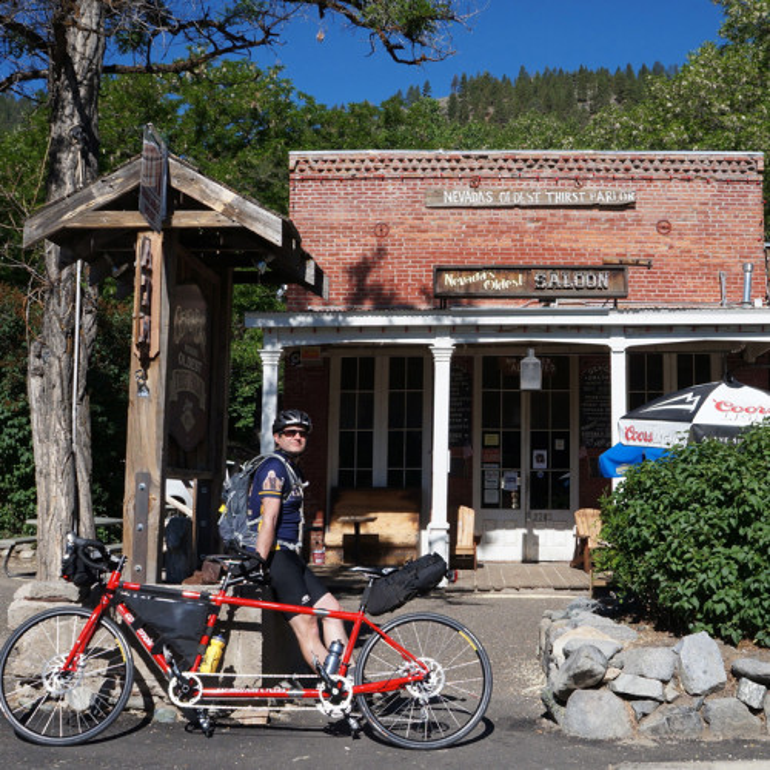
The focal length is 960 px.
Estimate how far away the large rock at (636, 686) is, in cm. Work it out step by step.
Edges: (608, 683), (663, 692)
True size ≈ 32.3 cm
Apparent size = sqrt((663 - 608)^2 + (692 - 683)^2) = 56 px
Distance from the camera = focal length * true size / apparent size = 960 * 32.3 / 56 = 553.7 cm
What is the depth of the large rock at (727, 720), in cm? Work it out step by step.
Edges: (703, 718), (758, 718)
True size ≈ 31.4 cm
Apparent size = 758 - 703 = 55 px
Distance from the camera = focal length * true size / apparent size = 960 * 31.4 / 55 = 548.1 cm
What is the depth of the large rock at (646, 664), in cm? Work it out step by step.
Edges: (616, 657), (675, 671)
True size ≈ 35.5 cm
Apparent size = sqrt((675 - 616)^2 + (671 - 657)^2) = 61 px
Distance from the camera = focal length * true size / apparent size = 960 * 35.5 / 61 = 558.7 cm
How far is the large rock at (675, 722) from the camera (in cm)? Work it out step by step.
Edges: (639, 725), (703, 726)
True size ≈ 36.6 cm
Apparent size = sqrt((703 - 639)^2 + (726 - 725)^2) = 64 px
Distance from the camera = focal length * true size / apparent size = 960 * 36.6 / 64 = 549.0 cm
